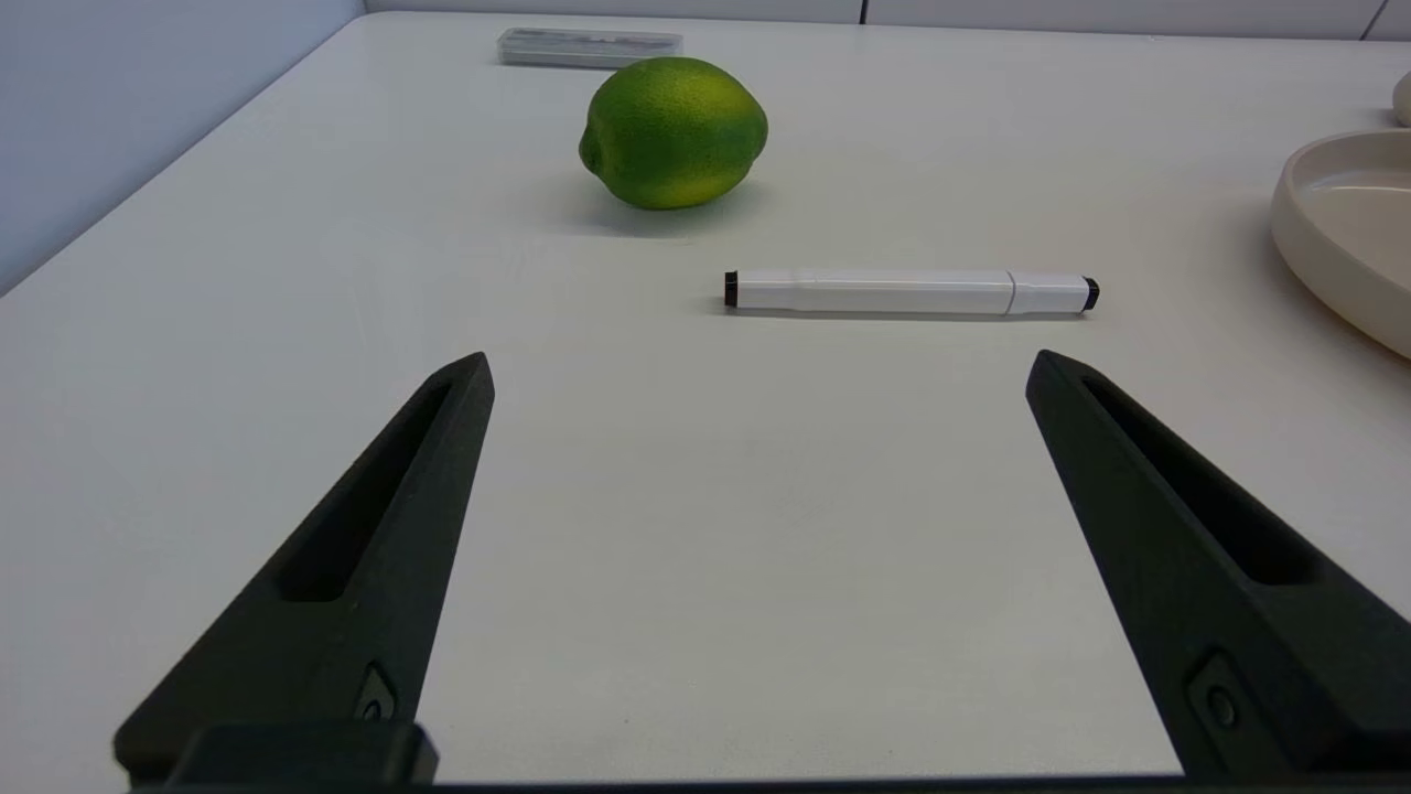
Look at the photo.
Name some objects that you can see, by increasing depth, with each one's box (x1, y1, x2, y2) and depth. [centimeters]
1. white marker pen: [724, 269, 1099, 315]; 28.8 cm
2. green lime: [579, 57, 767, 210]; 30.8 cm
3. beige round object: [1271, 129, 1411, 357]; 34.7 cm

